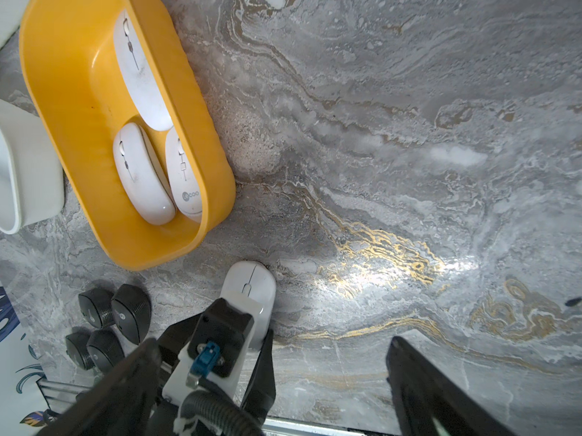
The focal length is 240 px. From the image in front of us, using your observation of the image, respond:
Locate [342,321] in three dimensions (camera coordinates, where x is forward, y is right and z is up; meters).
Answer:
(0.247, 0.050, -0.095)

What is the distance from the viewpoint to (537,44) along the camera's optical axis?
0.522 ft

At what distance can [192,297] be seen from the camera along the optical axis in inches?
12.39

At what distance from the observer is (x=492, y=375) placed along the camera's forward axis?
214mm

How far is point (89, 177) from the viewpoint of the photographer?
247mm

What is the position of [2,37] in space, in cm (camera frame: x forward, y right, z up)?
(31.1, -40.4, 23.6)

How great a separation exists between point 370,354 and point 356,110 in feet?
0.70

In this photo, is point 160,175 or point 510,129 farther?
point 160,175

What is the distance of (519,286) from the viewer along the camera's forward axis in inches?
7.63

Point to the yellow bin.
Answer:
[63,113]

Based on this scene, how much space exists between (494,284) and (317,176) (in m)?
0.16

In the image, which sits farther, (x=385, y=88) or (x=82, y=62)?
(x=82, y=62)

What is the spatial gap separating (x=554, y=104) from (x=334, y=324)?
225 mm

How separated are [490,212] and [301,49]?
0.19m

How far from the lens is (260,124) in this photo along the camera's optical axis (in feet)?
0.75

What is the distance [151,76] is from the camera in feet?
0.70

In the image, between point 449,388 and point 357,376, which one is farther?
point 357,376

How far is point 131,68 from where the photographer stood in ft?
0.72
